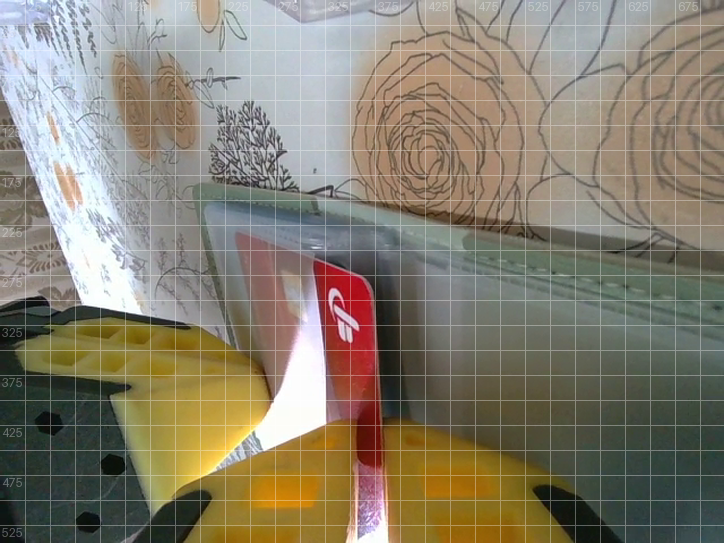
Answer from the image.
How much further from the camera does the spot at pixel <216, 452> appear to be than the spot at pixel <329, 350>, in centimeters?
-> 2.4 centimeters
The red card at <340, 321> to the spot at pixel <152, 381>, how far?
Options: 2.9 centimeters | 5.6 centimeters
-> 5.6 centimeters
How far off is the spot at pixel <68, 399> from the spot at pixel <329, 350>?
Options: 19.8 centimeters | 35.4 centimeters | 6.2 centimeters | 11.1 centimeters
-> 6.2 centimeters
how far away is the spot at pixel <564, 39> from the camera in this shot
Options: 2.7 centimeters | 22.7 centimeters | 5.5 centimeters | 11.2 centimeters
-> 5.5 centimeters
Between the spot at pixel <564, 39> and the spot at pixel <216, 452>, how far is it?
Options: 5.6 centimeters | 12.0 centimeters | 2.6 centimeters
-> 12.0 centimeters
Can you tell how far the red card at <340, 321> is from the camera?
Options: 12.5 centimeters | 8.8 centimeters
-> 8.8 centimeters
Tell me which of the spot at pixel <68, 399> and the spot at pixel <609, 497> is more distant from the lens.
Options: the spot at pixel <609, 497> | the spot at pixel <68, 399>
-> the spot at pixel <68, 399>
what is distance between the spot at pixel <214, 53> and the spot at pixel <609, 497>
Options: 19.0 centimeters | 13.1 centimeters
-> 13.1 centimeters
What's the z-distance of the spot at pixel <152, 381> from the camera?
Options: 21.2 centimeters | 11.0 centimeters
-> 11.0 centimeters
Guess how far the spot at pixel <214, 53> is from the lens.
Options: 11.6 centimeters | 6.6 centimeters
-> 11.6 centimeters
